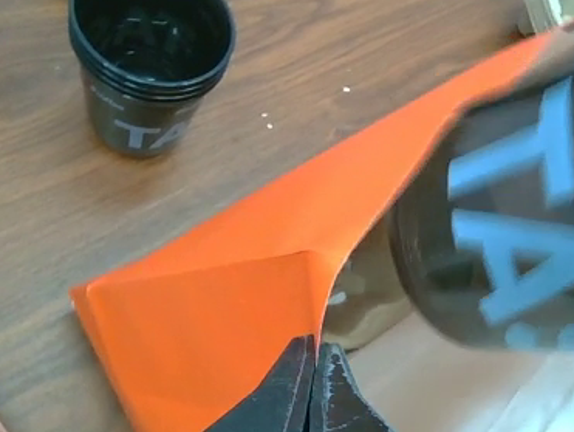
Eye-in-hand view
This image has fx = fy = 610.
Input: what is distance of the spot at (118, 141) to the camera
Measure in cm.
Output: Looks like 40.8 centimetres.
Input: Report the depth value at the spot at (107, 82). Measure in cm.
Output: Its depth is about 34.0 centimetres.
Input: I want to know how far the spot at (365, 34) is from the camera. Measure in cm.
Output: The camera is 55.3 centimetres from the spot at (365, 34).
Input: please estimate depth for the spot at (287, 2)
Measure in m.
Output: Looks like 0.538 metres.
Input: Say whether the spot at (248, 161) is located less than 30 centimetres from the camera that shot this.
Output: No
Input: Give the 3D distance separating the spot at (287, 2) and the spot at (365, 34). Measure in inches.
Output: Around 3.0 inches, point to point.
